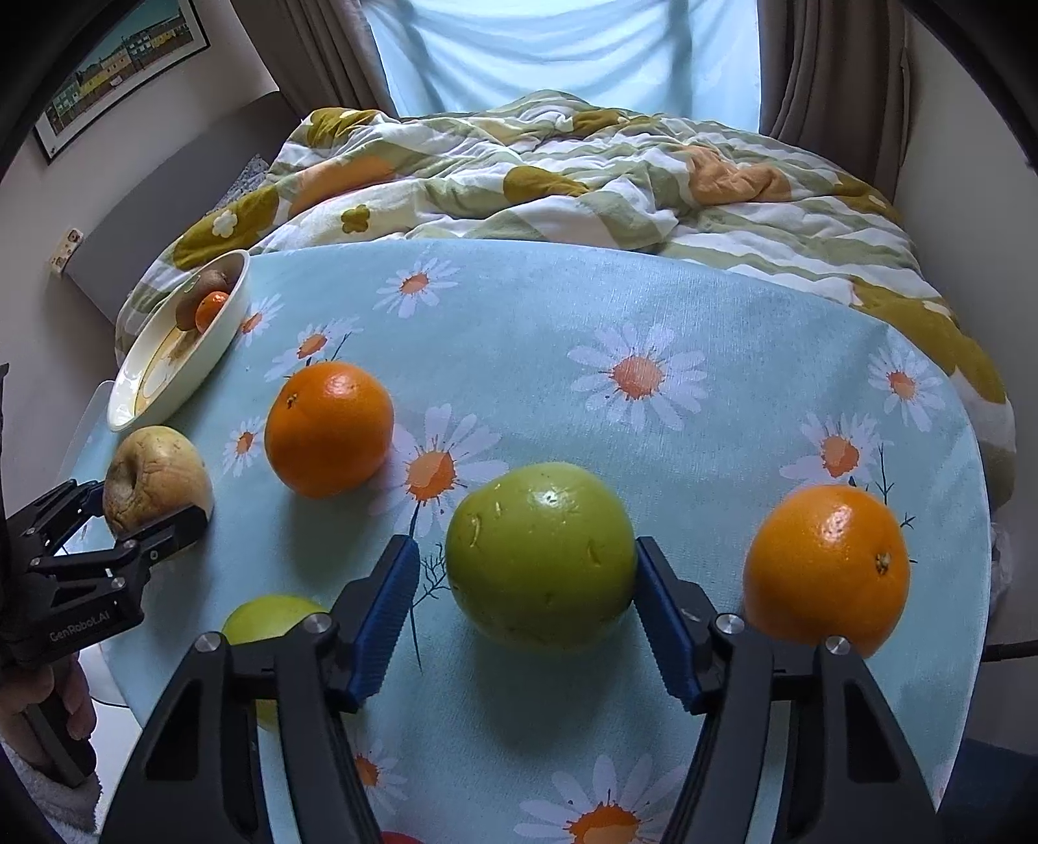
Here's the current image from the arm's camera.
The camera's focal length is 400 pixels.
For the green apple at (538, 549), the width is 0.049 m.
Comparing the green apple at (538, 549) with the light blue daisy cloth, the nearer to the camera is the green apple.
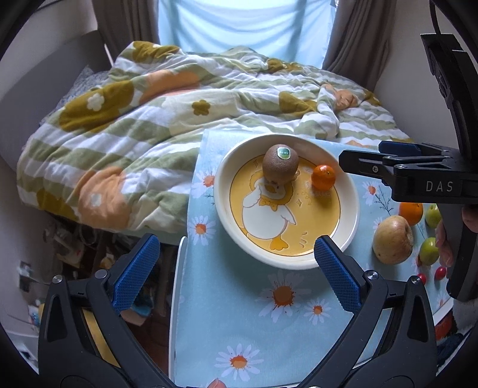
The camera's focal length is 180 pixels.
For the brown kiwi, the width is 0.048 m.
